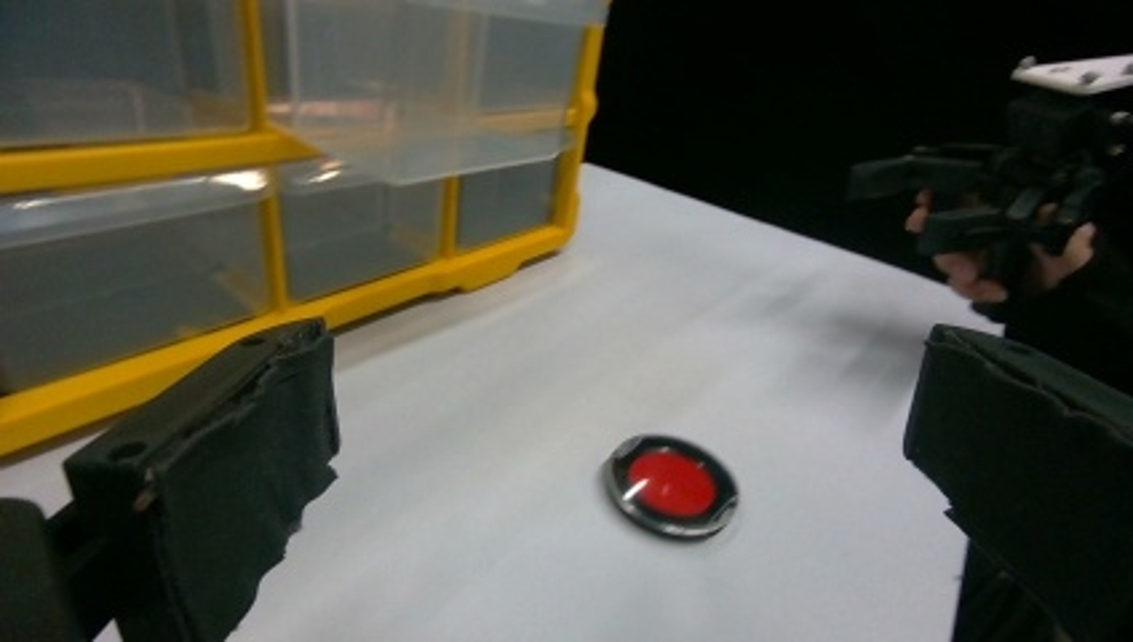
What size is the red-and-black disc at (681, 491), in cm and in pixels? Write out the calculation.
True size ~ 5.9 cm
Edge pixels: (610, 456), (727, 515)
Size in the image = sqrt((727 - 610)**2 + (515 - 456)**2) = 131 px
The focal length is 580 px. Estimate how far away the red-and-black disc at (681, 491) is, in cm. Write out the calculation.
Depth = focal length * true size / size in the image = 580 * 5.9 / 131 = 26.1 cm
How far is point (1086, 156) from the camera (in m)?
0.34
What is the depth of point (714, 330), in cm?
42.3
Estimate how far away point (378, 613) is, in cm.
20.4
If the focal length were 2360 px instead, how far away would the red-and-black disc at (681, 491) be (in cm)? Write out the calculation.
Depth = focal length * true size / size in the image = 2360 * 5.9 / 131 = 106.3 cm
